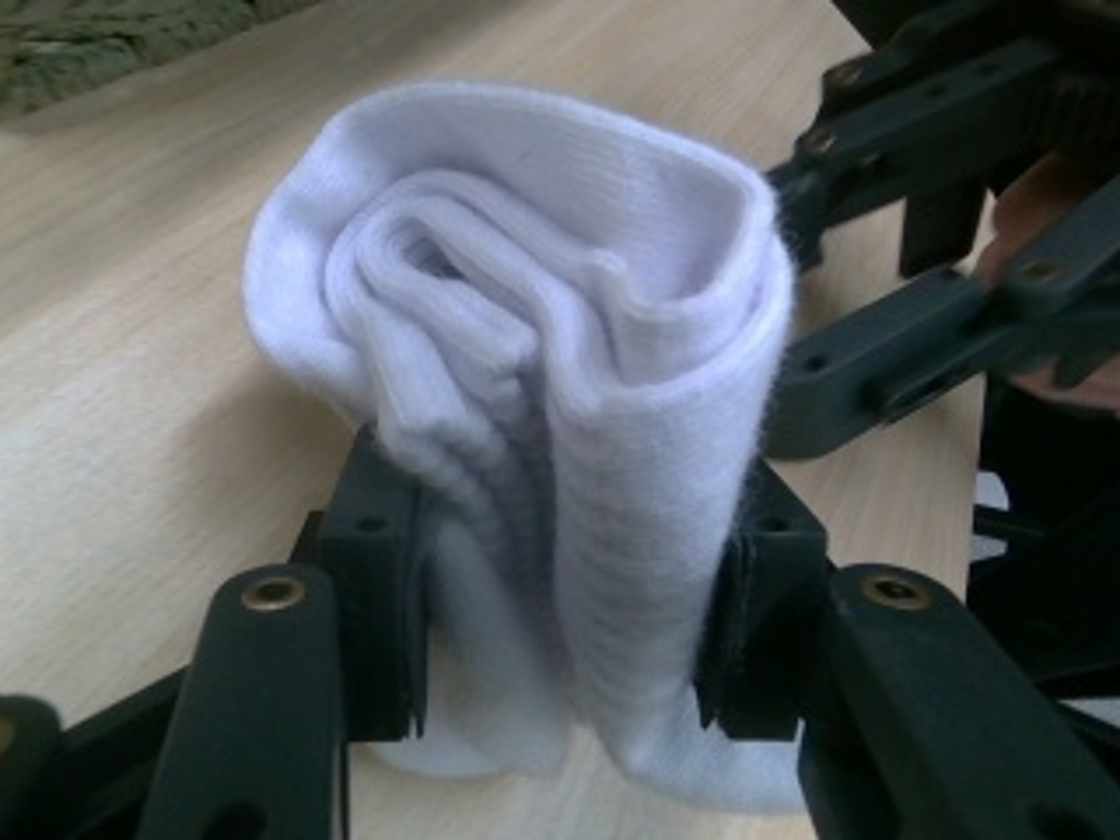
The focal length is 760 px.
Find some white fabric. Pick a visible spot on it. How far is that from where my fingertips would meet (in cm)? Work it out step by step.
Where the fingertips would meet: pixel (535, 470), depth ≈ 11.4 cm
White fabric: pixel (516, 285), depth ≈ 7.8 cm
Ahead = object depth - fingertip depth = 7.8 - 11.4 = -3.6 cm
Right of the fingertips ≈ -0.5 cm
Down from the fingertips ≈ -2.1 cm
Total distance = √(ahead² + right² + down²) = √((-3.6)² + (-0.5)² + (-2.1)²) = 4.2 cm
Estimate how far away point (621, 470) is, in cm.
6.8
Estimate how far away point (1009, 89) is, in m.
0.14
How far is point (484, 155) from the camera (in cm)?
8.0
